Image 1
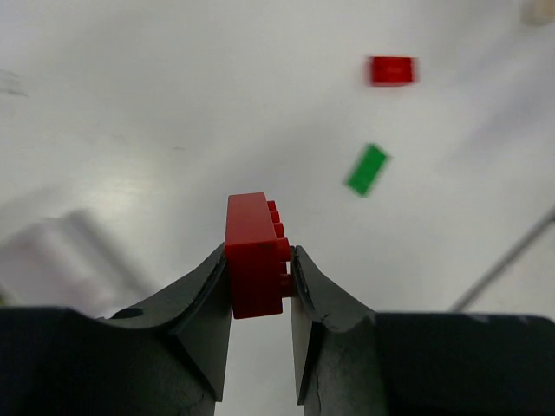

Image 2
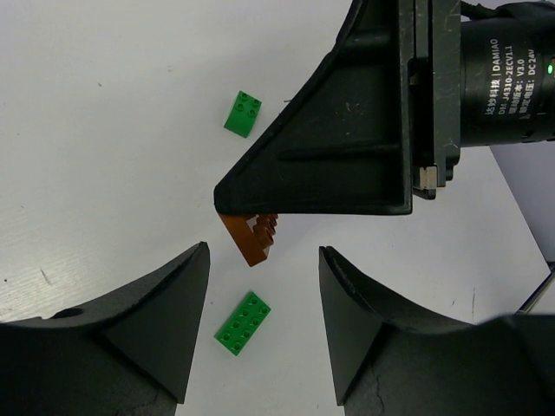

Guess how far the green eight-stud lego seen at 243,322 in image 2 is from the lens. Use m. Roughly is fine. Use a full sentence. The distance between the lens and the green eight-stud lego seen at 243,322 in image 2 is 0.37 m.
